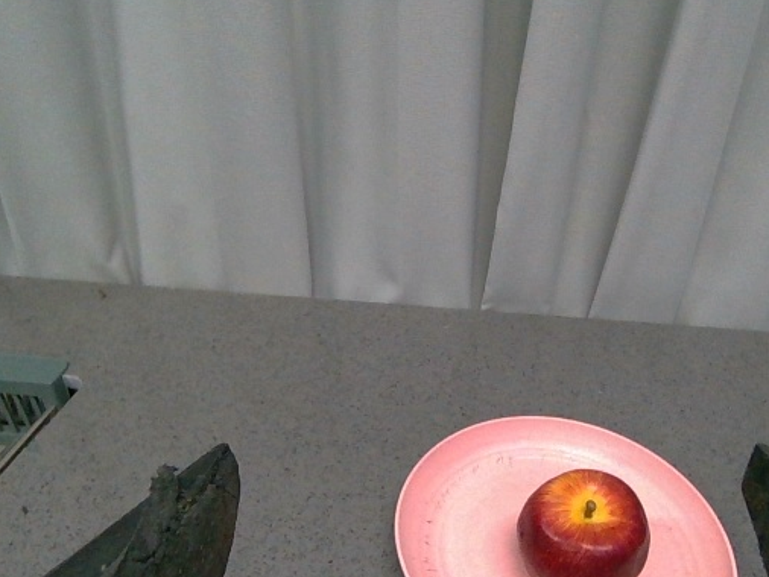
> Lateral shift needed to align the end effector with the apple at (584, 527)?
right 8.1 cm
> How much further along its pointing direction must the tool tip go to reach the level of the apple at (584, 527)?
17.8 cm
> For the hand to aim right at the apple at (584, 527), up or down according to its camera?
down
